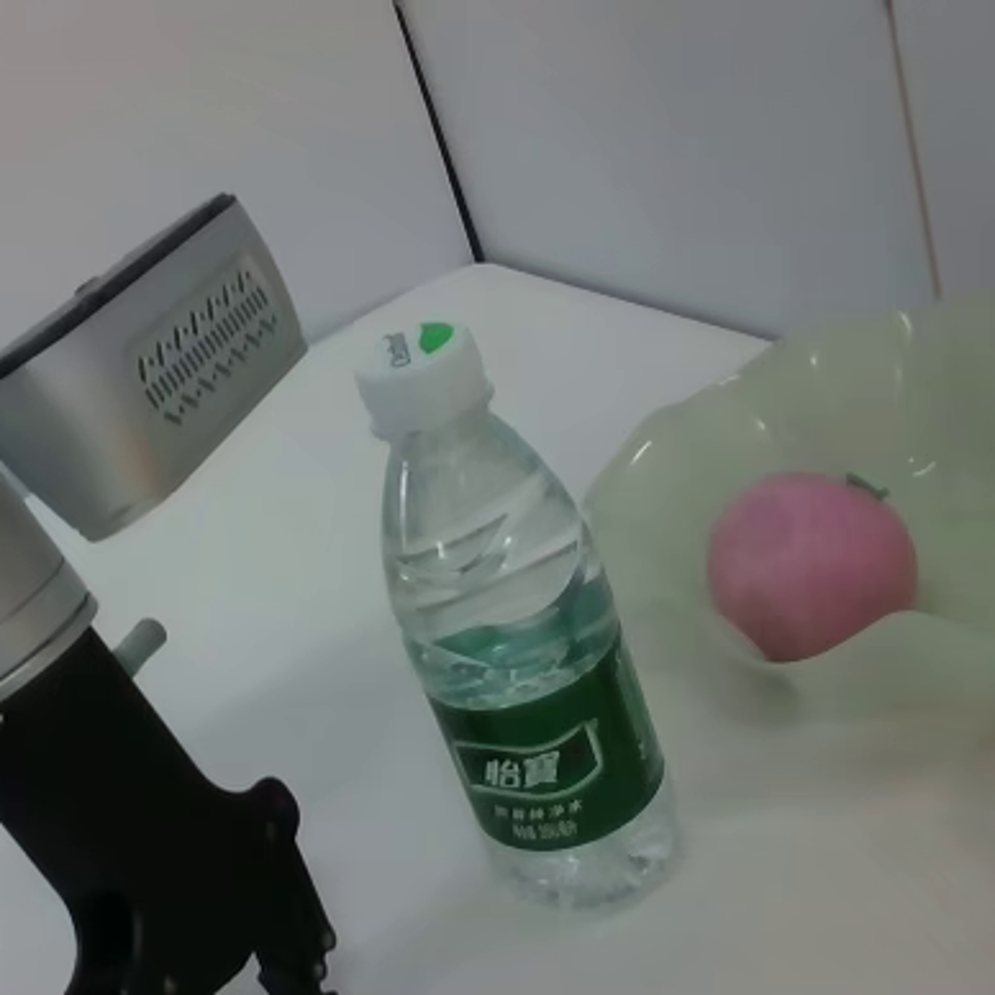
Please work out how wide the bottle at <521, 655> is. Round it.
6cm

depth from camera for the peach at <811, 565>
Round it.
49cm

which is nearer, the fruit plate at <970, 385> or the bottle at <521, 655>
the bottle

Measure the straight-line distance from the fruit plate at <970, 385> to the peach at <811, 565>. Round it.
14cm

